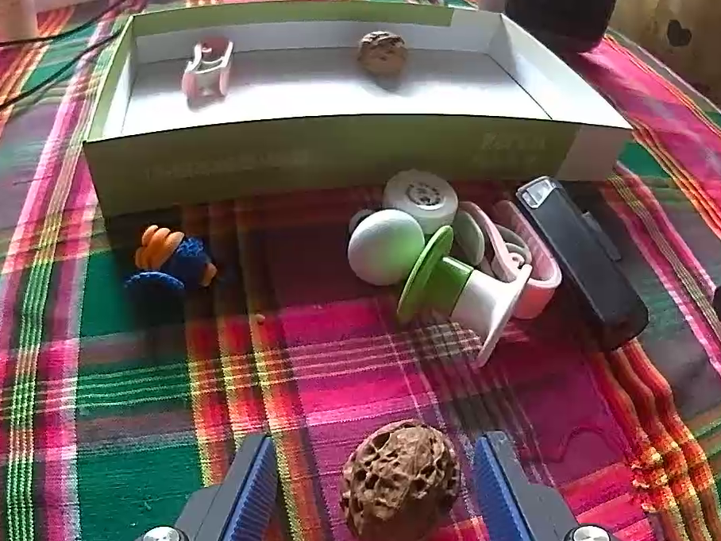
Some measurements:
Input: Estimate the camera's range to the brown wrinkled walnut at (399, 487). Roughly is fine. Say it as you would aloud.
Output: four inches
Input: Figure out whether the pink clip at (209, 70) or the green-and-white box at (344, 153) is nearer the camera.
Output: the green-and-white box
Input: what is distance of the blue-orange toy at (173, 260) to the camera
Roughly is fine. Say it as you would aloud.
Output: six inches
